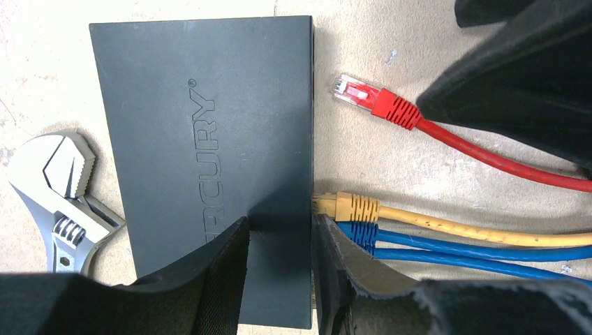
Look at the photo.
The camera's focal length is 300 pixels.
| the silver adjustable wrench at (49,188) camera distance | 169 mm |
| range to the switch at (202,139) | 138 mm |
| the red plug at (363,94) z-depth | 146 mm |
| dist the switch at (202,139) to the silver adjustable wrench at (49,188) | 106 mm |
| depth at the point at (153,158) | 143 mm |
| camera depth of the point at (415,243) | 155 mm |
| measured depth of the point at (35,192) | 170 mm |
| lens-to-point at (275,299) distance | 160 mm |
